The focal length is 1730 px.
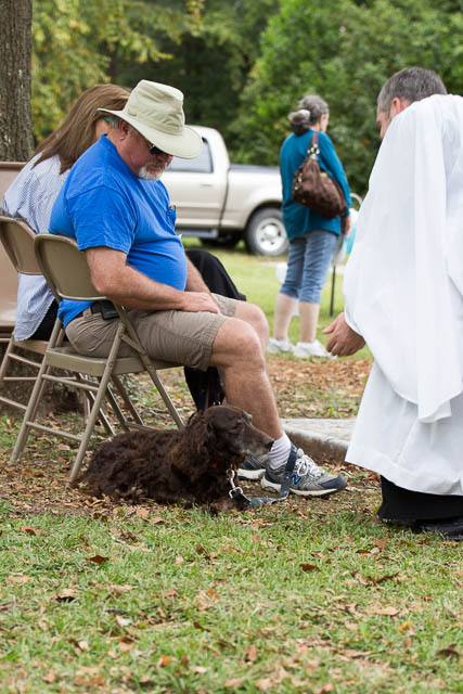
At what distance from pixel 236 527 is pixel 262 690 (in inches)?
96.3

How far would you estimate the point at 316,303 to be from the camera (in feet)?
51.4

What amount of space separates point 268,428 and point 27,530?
4.94 ft

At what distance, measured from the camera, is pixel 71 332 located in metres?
8.17

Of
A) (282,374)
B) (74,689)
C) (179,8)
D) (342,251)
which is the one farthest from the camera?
(179,8)

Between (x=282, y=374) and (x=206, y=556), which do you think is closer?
(x=206, y=556)

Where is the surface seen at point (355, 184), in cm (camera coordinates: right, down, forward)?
(313, -411, 4390)

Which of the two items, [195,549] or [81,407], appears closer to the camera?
[195,549]

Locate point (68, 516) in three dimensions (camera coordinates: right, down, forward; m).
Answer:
(-0.67, 0.70, 7.17)

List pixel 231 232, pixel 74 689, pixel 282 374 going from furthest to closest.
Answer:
pixel 231 232 → pixel 282 374 → pixel 74 689

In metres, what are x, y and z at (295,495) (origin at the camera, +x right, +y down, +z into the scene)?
(0.30, 0.70, 8.18)

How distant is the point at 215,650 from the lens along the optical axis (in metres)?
4.96

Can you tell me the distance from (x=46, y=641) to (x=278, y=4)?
2275 inches

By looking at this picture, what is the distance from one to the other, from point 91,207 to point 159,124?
55cm

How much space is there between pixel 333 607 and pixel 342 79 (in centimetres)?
3986

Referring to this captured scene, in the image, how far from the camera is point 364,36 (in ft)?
146

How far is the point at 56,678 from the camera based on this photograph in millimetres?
4691

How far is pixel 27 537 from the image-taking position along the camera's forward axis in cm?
664

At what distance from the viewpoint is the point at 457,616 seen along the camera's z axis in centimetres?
555

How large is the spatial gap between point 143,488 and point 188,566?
4.82 feet

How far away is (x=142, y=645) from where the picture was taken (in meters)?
4.99

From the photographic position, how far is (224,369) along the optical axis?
25.8 feet
